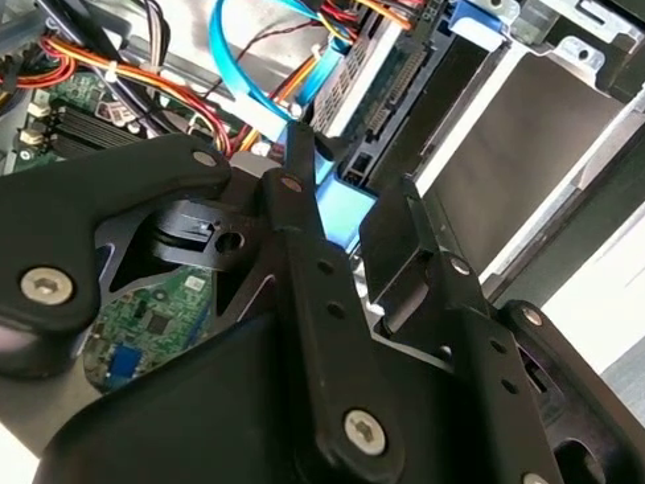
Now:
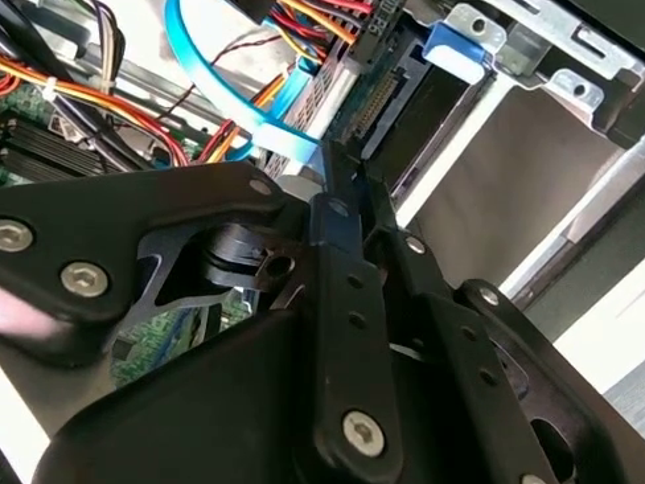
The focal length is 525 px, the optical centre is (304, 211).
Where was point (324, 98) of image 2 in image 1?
[359, 72]
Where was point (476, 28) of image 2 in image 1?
[494, 2]
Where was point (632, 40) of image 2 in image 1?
[627, 7]
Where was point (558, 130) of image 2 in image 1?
[565, 91]
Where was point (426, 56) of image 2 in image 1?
[451, 28]
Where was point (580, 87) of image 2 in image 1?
[584, 52]
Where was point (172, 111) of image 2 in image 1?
[207, 97]
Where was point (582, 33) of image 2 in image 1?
[584, 3]
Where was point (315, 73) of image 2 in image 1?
[346, 52]
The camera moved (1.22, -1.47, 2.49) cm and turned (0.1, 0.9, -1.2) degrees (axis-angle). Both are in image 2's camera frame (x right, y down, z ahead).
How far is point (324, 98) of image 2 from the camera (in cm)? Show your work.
Same point in image 1: (359, 72)
Lens distortion: small
Corrected for the turn = (359, 72) rotated by (-0.1, -0.9, 1.2) degrees = (354, 74)
Shift in x = 354 - 324 = 30 px
Pixels from centre = 354 - 304 = 50 px
Depth = (focal length * move right - pixels from centre * move ahead) / shift = (525 * 1.22 - 50 * 2.49) / 30 = (640.5 - 124.5) / 30 = 516 / 30 = 17.2 cm
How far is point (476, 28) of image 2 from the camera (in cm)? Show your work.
Same point in image 1: (494, 2)
Lens distortion: small
Corrected for the turn = (494, 2) rotated by (-0.1, -0.9, 1.2) degrees = (489, 8)
Shift in y = 8 - 28 = -20 px
Pixels from centre = 8 - 211 = -203 px
Depth = (focal length * move down - pixels from centre * move ahead) / shift = (525 * (-1.47) - (-203) * 2.49) / (-20) = (-771.75 - (-505.47)) / (-20) = -266.28 / (-20) = 13.3 cm
